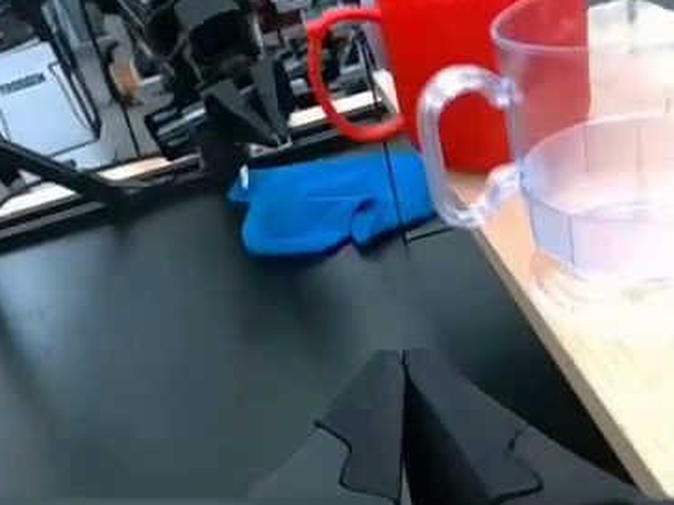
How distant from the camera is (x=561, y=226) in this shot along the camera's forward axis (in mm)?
170

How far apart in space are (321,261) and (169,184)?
0.308 m

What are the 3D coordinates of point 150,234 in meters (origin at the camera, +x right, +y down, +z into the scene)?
(-0.210, -0.021, 0.676)

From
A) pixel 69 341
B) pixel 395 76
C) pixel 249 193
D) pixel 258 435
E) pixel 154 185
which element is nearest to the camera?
pixel 395 76

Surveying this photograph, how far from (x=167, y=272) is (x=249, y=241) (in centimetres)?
9.3

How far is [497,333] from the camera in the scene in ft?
1.317

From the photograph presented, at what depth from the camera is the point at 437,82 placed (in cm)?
15.7

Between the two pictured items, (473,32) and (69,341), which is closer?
(473,32)

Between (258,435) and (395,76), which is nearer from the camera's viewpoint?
(395,76)

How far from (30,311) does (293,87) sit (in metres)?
0.343

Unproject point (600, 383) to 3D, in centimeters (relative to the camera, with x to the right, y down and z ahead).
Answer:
(7.4, 3.7, 16.6)

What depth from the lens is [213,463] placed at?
0.370 meters

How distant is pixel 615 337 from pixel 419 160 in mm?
462

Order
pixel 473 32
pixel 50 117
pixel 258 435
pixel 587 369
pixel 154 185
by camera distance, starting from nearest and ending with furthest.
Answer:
pixel 587 369 < pixel 473 32 < pixel 258 435 < pixel 154 185 < pixel 50 117

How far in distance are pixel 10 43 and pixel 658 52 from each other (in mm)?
3803

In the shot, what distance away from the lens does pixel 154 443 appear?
1.305 ft

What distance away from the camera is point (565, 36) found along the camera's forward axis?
181mm

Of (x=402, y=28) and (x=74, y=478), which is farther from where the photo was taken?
(x=74, y=478)

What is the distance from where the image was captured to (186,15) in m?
0.502

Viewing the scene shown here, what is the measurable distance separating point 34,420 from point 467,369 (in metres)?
0.326

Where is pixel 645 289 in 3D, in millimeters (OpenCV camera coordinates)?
(92, 11, 177)

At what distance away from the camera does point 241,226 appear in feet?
2.067

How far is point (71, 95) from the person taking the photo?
343.1 centimetres
